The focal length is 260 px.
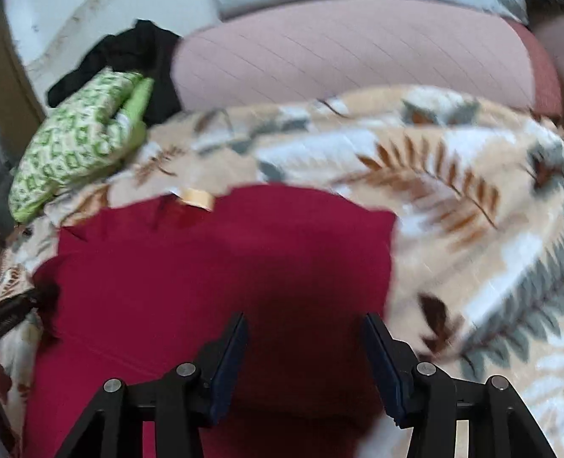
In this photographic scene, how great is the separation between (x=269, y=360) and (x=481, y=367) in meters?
0.135

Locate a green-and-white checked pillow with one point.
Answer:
[78, 147]

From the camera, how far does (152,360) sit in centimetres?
15.8

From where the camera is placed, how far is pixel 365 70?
0.313 m

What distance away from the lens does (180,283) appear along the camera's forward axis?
192 millimetres

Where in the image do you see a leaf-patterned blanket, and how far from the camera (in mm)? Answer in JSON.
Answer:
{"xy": [488, 227], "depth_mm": 172}

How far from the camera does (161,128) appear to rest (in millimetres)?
441

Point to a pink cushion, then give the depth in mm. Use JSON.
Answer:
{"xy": [341, 49], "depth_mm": 310}

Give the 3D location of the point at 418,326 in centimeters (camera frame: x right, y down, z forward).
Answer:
(8.6, 6.0, 14.0)

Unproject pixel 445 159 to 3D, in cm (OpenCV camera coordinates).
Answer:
(17.3, -7.9, 23.4)

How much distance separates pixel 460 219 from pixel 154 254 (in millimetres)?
274

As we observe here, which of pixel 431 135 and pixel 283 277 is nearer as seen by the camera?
pixel 283 277

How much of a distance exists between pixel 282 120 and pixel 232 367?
348 mm

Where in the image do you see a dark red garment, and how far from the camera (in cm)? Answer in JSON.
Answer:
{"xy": [213, 269], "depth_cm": 18.8}

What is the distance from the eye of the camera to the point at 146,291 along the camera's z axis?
0.199 metres

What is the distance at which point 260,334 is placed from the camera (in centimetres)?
14.3

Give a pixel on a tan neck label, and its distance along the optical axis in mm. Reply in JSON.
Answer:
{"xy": [197, 197], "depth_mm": 277}

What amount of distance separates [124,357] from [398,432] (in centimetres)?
20.5

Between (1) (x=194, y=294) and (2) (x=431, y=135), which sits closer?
(1) (x=194, y=294)

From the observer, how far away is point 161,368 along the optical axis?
15.3 cm

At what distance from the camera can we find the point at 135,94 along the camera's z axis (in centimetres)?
44.7

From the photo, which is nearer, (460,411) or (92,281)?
(460,411)
